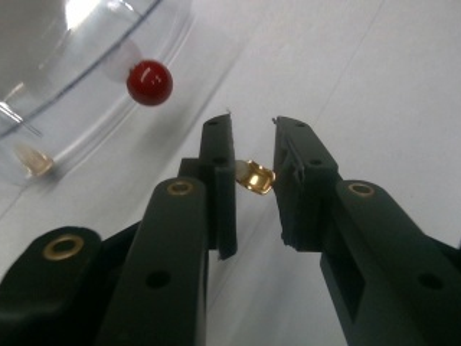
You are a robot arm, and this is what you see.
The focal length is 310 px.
[request] Find the distance between the small gold clip near (255, 176) and the red ball knob near (150, 78).
[A] 10.8 centimeters [B] 5.3 centimeters
[reply] B
[request] need width of the red ball knob
I need it in centimetres.
[reply] 1.6 centimeters
